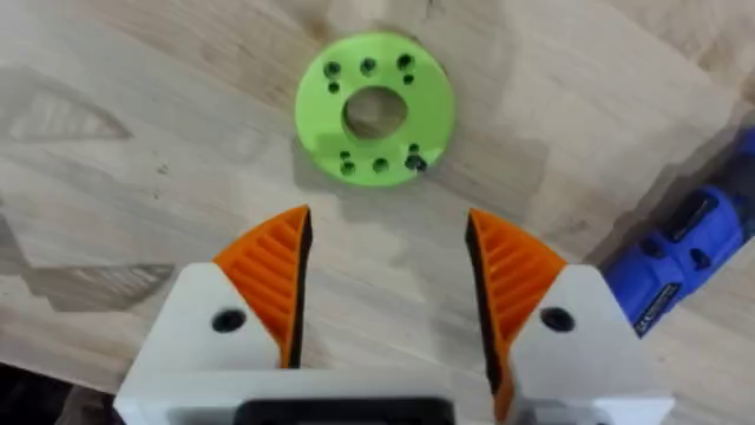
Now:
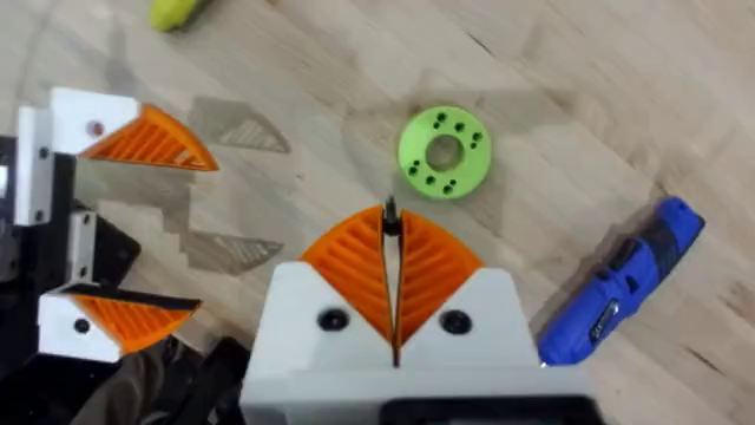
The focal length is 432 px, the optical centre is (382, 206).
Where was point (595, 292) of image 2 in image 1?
[641, 273]
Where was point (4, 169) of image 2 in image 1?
out of view
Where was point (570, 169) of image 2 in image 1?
[599, 91]
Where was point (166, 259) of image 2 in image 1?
[22, 307]
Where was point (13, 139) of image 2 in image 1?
out of view
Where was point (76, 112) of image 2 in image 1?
out of view
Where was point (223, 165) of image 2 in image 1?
[34, 174]
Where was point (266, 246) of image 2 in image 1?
[150, 270]
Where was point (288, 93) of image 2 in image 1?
[86, 36]
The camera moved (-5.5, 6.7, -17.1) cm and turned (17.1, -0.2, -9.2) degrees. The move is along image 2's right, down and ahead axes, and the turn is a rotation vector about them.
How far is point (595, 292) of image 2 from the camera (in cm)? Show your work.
In image 1: (641, 273)
Lens distortion: small
With the camera's turn undone = (641, 273) rotated by (-17.1, 0.2, 9.2) degrees = (646, 464)
Parallax in y = 464 - 292 = 172 px
Pixels from centre = 464 - 206 = 258 px
Depth = (focal length * move down - pixels from centre * move ahead) / parallax = (432 * 6.7 - 258 * (-17.1)) / 172 = (2894.4 - (-4411.8)) / 172 = 7306.2 / 172 = 42.5 cm
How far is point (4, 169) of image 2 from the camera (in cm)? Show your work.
In image 1: out of view, so can't triangulate
Depth ~ 25.5 cm
